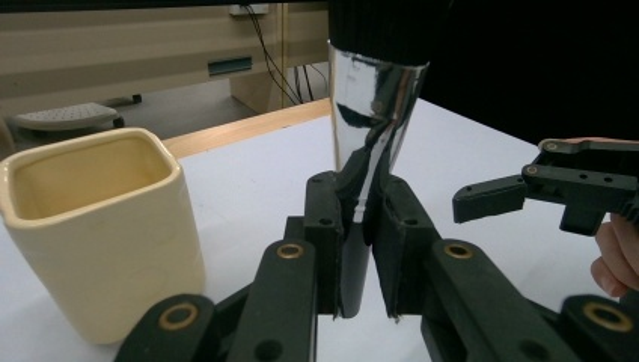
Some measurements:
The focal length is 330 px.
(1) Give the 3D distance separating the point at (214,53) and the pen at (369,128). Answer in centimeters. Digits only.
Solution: 151.3
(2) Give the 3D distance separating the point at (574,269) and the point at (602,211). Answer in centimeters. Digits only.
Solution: 14.1
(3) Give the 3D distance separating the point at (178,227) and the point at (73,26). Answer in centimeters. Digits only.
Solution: 126.2
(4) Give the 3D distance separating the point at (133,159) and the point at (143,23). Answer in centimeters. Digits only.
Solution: 122.2
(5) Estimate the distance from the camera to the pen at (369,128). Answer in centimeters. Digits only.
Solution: 7.0
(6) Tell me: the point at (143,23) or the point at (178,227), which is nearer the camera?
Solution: point at (178,227)
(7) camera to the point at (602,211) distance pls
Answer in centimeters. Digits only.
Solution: 17.9
